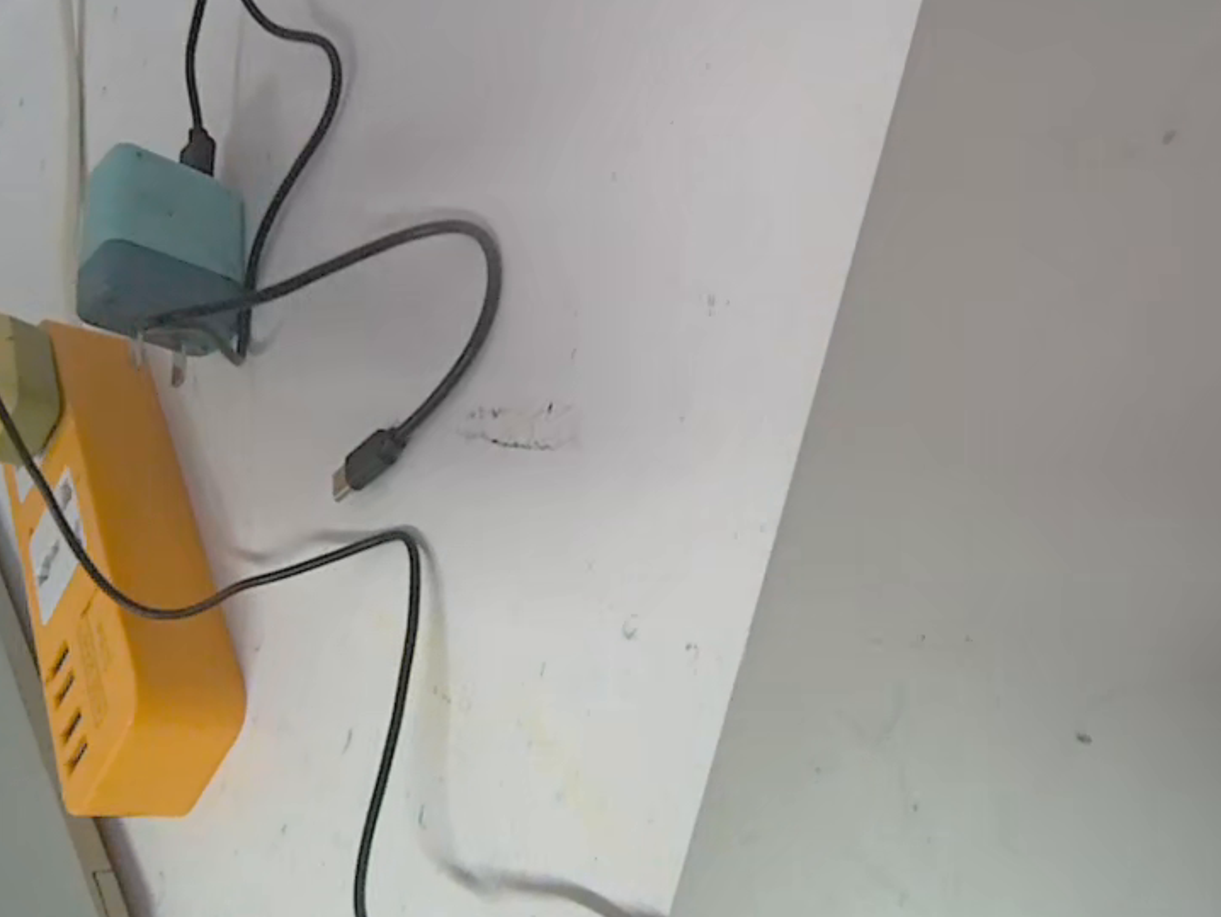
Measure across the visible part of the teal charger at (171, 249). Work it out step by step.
Real span ≈ 4.4 cm
Opposite edges: (80, 237), (245, 260)
Apparent span = √((245 − 80)² + (260 − 237)²) = 167 px
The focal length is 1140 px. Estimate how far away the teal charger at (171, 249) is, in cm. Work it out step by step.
Distance = focal length × real span / apparent span = 1140 × 4.4 / 167 = 30.0 cm
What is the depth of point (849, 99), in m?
0.19
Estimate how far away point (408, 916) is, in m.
0.24
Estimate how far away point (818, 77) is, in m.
0.20
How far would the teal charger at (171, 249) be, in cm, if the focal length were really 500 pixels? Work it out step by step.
Distance = focal length × real span / apparent span = 500 × 4.4 / 167 = 13.2 cm
